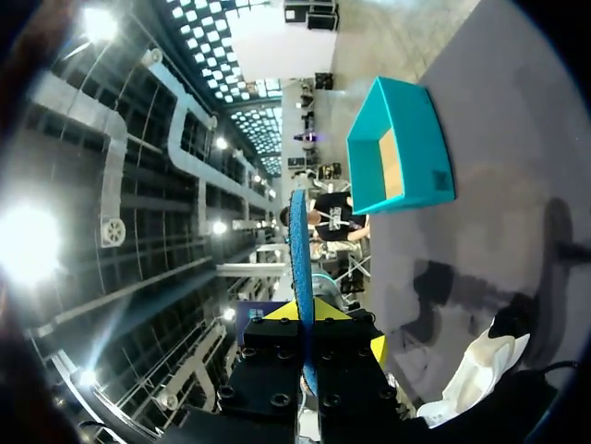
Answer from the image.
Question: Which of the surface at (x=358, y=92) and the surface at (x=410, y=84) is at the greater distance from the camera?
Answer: surface at (x=358, y=92)

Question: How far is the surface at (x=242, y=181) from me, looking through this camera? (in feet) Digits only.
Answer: 23.4

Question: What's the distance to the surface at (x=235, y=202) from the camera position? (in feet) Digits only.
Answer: 23.6

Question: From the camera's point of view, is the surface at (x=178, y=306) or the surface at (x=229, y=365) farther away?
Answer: surface at (x=229, y=365)

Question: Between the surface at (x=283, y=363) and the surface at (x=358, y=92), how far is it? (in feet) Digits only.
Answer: 11.9

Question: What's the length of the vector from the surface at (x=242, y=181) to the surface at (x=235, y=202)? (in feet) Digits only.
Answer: 2.7

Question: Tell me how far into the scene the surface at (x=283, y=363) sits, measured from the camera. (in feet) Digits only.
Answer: 0.2

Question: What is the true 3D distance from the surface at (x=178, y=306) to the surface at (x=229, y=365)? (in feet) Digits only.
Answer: 10.3

